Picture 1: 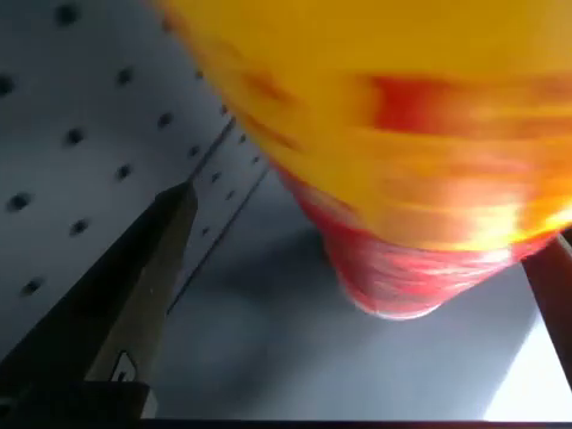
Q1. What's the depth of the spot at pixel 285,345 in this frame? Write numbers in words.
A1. Two hundred ten millimetres.

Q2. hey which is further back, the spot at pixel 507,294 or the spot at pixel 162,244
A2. The spot at pixel 507,294.

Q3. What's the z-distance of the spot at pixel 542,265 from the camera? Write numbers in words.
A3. Ninety-three millimetres.

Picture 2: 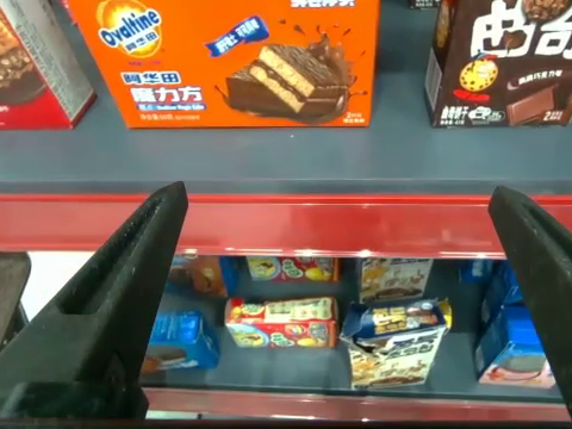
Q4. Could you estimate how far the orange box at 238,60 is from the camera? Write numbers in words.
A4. Two hundred thirty-five millimetres.

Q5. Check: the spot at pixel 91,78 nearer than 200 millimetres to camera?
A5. No.

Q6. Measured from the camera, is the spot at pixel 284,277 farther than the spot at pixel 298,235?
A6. Yes.

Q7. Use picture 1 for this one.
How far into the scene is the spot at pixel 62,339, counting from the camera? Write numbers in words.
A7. Seventy-five millimetres.

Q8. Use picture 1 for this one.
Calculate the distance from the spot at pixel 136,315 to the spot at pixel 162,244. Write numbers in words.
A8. Twenty millimetres.

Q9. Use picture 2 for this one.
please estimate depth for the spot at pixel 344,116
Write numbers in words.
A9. Two hundred fifty-nine millimetres.

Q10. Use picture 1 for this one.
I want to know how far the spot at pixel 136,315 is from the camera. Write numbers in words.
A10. Eighty-six millimetres.

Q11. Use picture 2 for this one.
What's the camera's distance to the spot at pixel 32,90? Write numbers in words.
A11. Two hundred sixty-nine millimetres.

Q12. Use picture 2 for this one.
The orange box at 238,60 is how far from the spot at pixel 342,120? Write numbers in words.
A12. Seventy-six millimetres.

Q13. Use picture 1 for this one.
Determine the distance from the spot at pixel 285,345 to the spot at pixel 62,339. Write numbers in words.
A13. One hundred forty-nine millimetres.

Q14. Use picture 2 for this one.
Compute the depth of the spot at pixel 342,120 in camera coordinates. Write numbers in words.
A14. Two hundred sixty-one millimetres.

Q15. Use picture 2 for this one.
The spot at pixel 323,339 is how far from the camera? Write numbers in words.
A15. Five hundred twenty-six millimetres.

